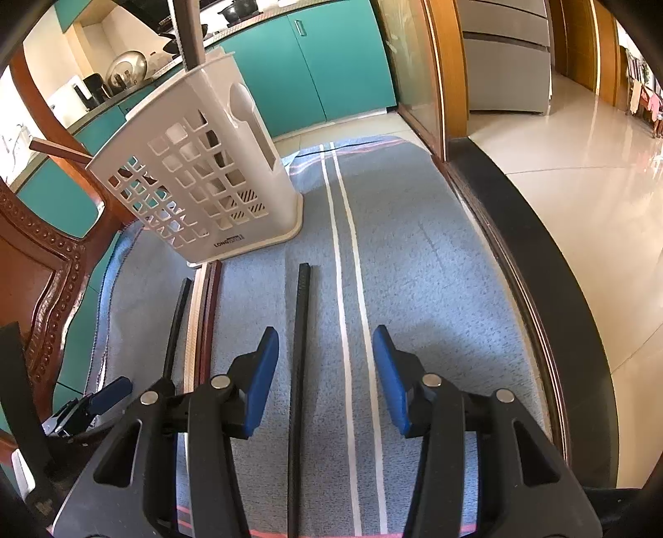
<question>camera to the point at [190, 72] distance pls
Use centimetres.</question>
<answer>about 9.4 cm</answer>
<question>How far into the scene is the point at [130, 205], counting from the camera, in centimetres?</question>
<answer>about 16.5 cm</answer>
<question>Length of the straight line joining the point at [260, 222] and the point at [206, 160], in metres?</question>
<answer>about 0.068 m</answer>
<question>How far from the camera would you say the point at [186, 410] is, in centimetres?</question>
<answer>about 6.4 cm</answer>
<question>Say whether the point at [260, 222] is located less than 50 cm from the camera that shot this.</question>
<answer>yes</answer>
